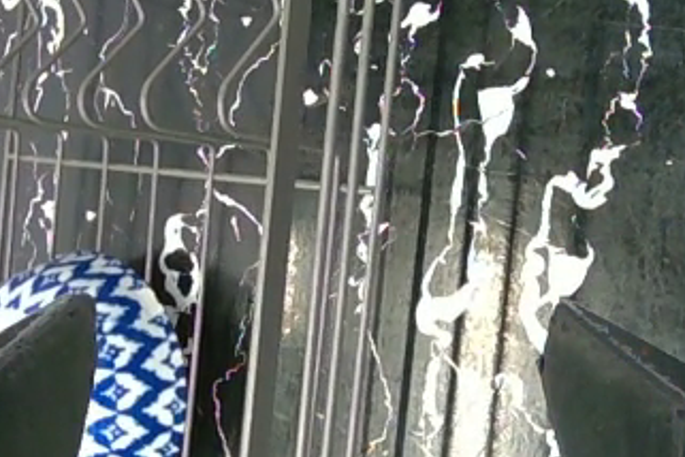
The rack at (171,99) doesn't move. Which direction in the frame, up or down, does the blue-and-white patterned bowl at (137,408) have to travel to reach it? up
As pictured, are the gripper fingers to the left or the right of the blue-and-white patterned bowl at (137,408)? right
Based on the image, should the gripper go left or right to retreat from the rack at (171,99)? right
